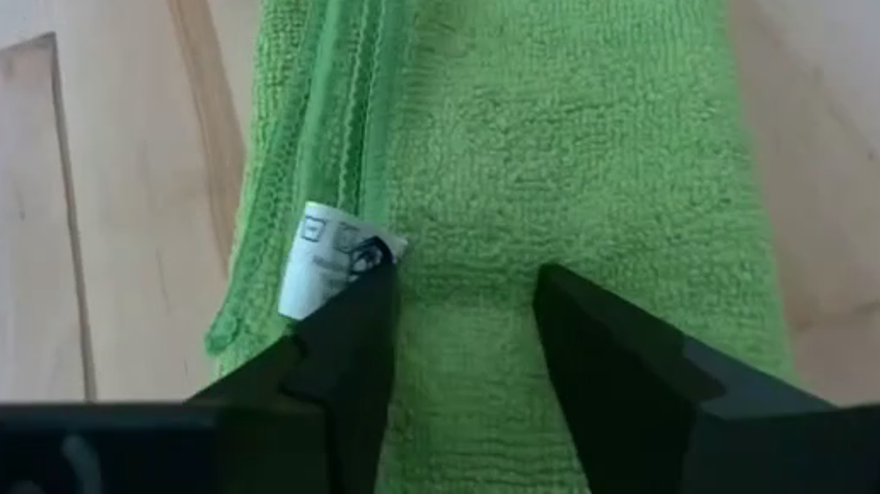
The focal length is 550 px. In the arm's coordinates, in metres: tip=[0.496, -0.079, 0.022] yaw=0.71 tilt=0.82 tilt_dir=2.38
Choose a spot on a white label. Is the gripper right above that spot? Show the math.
White label: at (321, 259)
Going straight down, the gripper lands at: (470, 289)
Offset right in the picture ≈ -0.025 m
Offset up in the picture ≈ 0.000 m
Picture right, in the arm's axes = (cos(yaw), sin(yaw)) = (cos(0.71), sin(0.71)) = (0.758, 0.652)
Picture up, in the arm's axes = (-sin(yaw), cos(yaw)) = (-0.652, 0.758)
Move = offset right × picture right + offset up × picture up = -0.025 × (0.758, 0.652) + 0.000 × (-0.652, 0.758) = (-0.019, -0.016) m
New position = tip + move = (0.496, -0.079) + (-0.019, -0.016) = (0.477, -0.095) m
Distance to move = √((-0.019)² + (-0.016)²) = 0.025 m
Lined up (within 0.02 m)? 0.025 ≥ 0.02, so no
